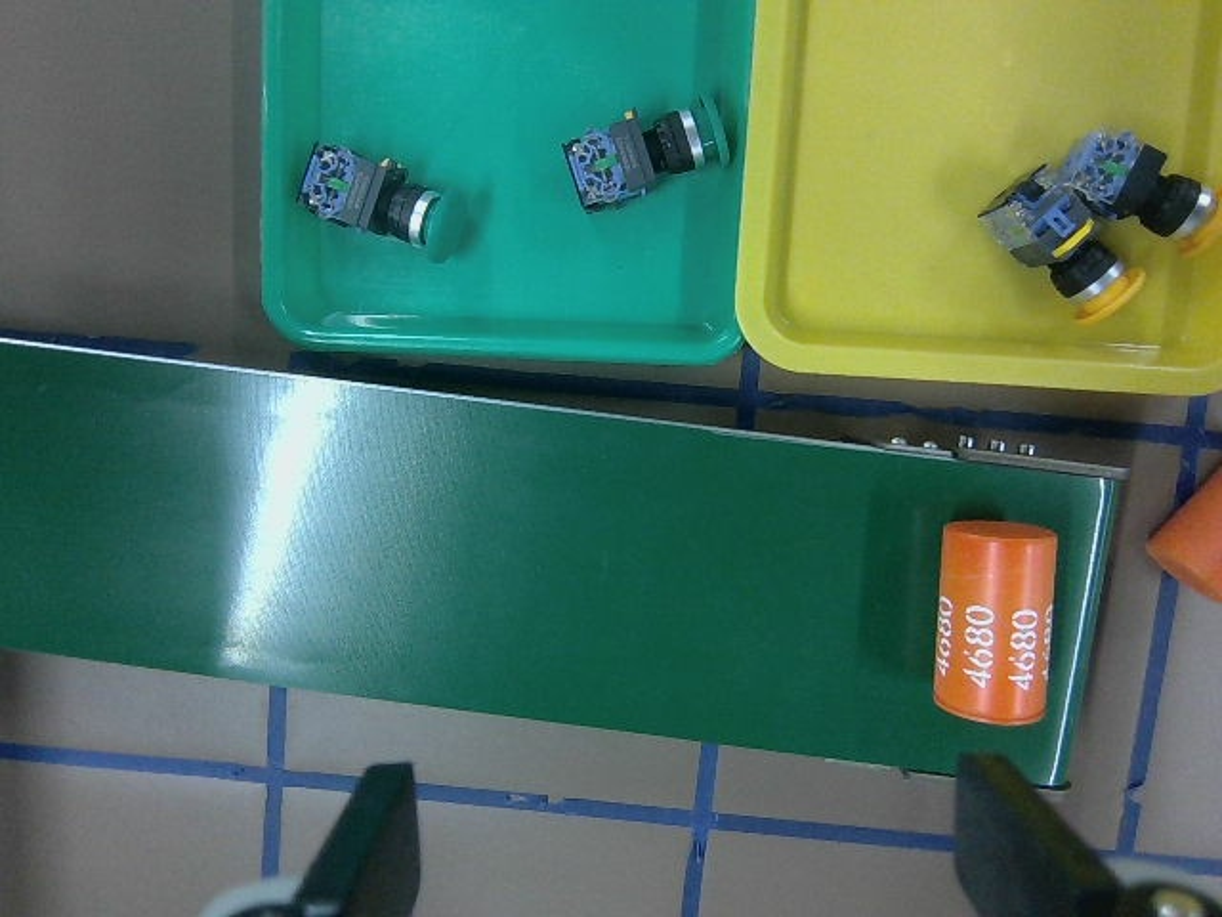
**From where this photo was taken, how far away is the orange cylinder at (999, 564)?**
approximately 0.38 m

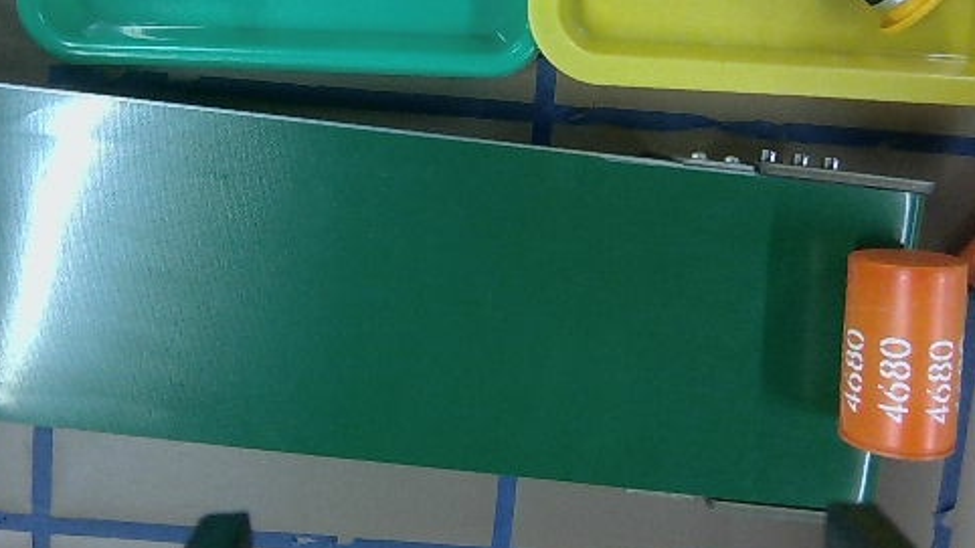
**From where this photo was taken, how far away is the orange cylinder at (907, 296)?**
approximately 0.39 m

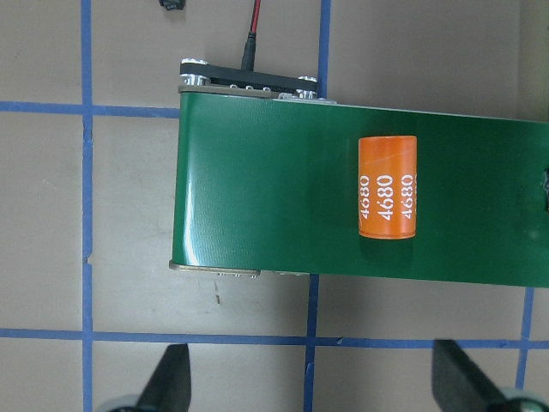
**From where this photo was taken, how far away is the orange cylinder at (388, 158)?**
approximately 0.30 m

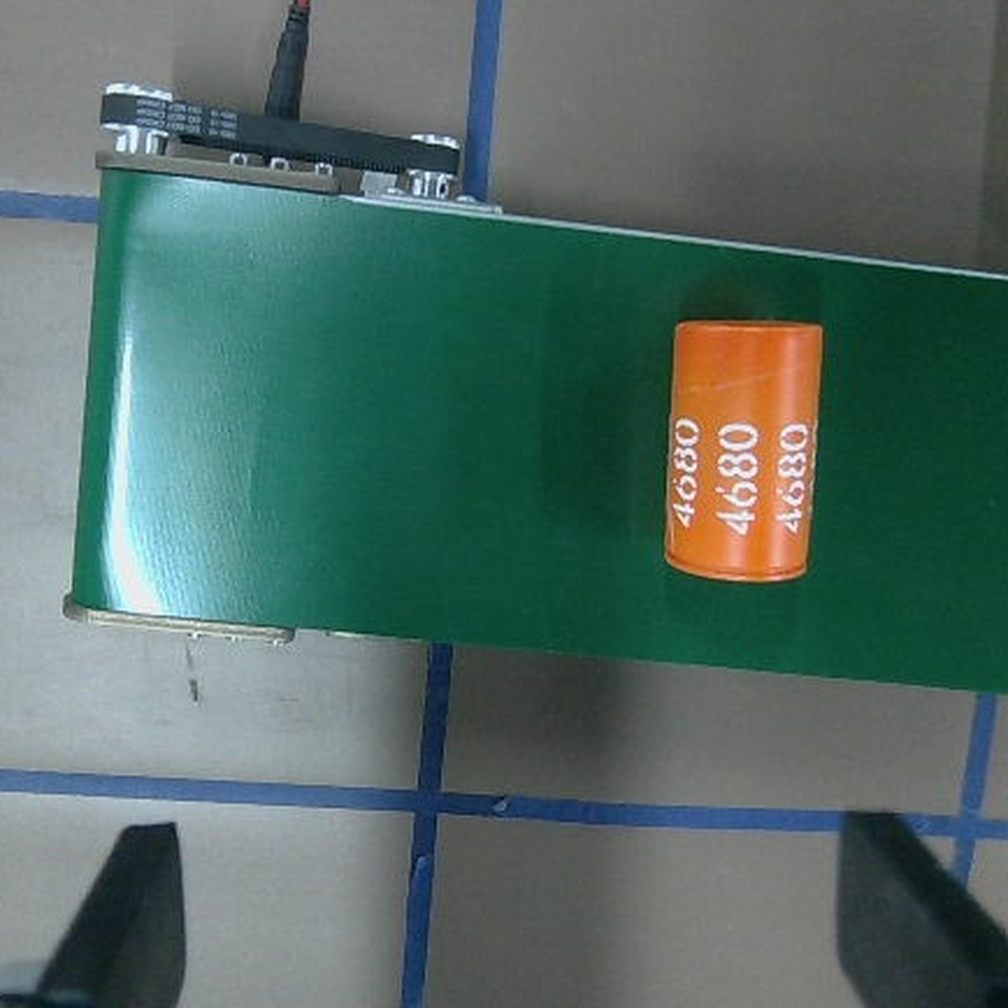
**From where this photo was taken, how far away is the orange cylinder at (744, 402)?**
approximately 0.32 m

